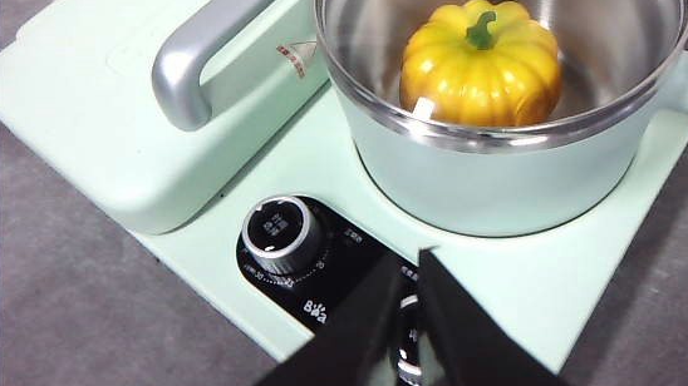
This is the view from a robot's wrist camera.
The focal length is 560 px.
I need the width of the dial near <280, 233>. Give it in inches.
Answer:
1.2
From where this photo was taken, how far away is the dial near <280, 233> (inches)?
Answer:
10.3
